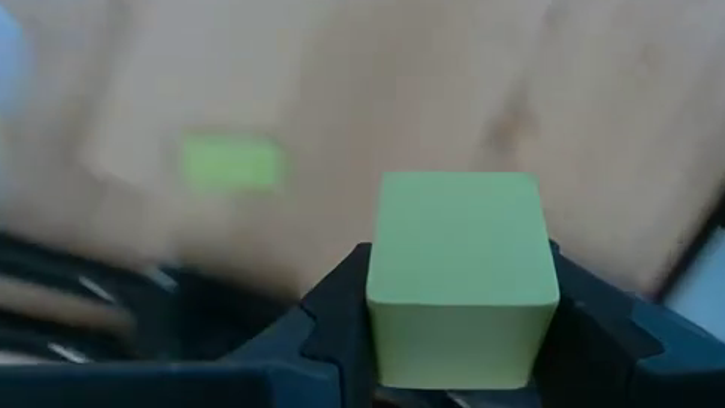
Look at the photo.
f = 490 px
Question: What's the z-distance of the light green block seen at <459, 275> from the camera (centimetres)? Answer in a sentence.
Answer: Relative to the camera, the light green block seen at <459, 275> sits at a depth of 7.8 cm.

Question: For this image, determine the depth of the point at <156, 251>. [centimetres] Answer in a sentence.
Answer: The camera sees the point at <156, 251> at a depth of 33.5 cm.

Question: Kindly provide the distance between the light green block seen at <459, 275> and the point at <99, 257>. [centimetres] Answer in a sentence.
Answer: The point at <99, 257> lies at a distance from the light green block seen at <459, 275> of about 31.4 cm.

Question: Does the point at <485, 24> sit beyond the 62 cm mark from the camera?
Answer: No

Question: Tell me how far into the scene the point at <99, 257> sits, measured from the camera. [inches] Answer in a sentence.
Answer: Measured from the camera, the point at <99, 257> is 13.0 in away.

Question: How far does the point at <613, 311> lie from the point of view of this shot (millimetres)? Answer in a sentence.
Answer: In this image, the depth of the point at <613, 311> is roughly 70 mm.

